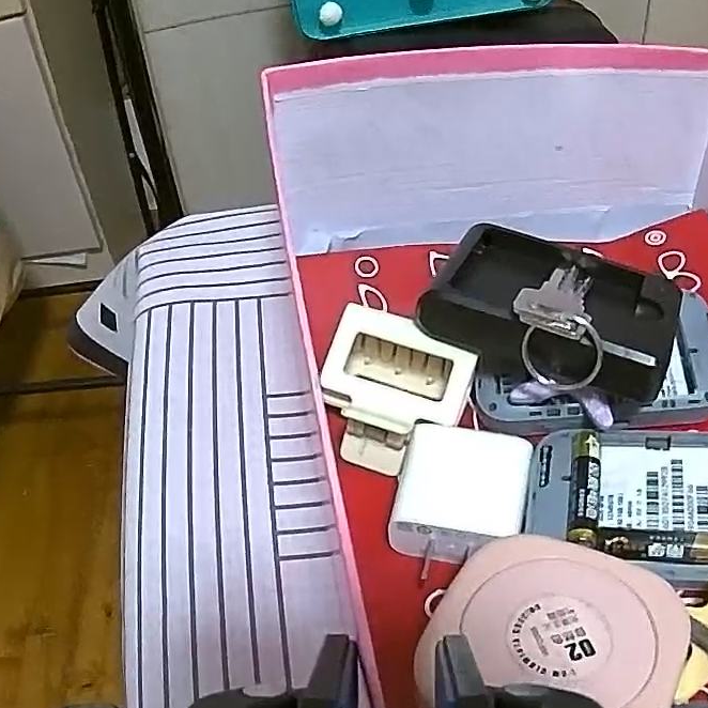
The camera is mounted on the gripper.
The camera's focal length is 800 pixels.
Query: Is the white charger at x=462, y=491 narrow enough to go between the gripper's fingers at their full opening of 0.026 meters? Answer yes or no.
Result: no
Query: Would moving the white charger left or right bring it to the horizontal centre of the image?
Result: left
